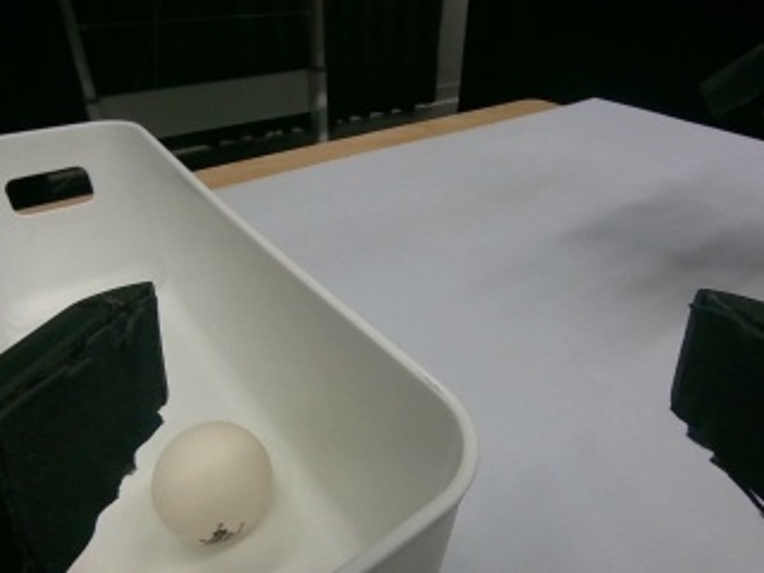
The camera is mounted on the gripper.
(1) Would the small cream-white ball at (213, 466) sit on the left once the photo is rotated through 180 degrees?
Options: no | yes
Solution: no
(2) Which side, right or left, should the arm veer to avoid clipping the small cream-white ball at (213, 466)?
Options: left | right
Solution: right
